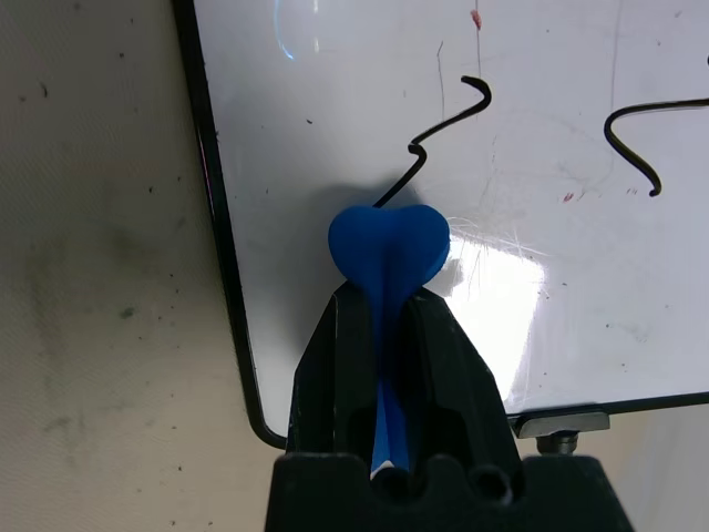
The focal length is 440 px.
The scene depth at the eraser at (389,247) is 0.114 metres.
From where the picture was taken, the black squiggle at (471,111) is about 0.123 metres away.
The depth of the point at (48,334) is 0.096 metres.
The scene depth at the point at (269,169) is 0.124 metres.
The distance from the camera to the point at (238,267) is 0.128 metres.
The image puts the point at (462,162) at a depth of 0.127 metres.
